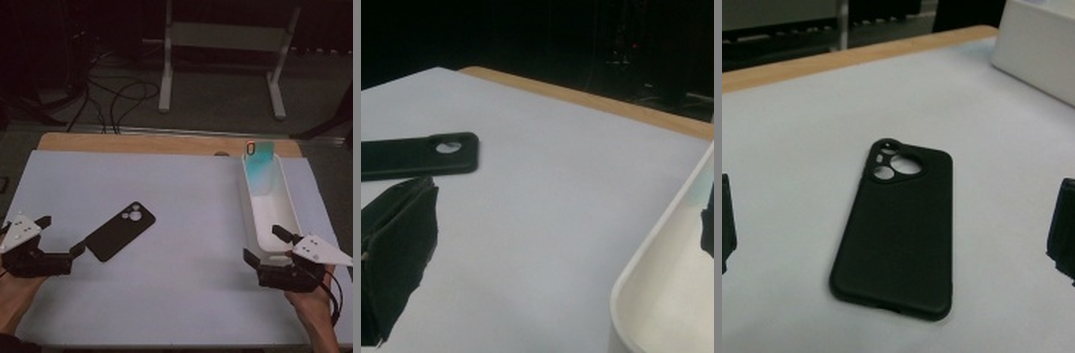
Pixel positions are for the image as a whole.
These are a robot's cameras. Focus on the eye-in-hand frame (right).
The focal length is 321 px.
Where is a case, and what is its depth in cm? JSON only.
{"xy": [896, 224], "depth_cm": 23.6}
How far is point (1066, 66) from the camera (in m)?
0.387
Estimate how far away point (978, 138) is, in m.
0.339
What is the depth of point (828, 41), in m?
2.132
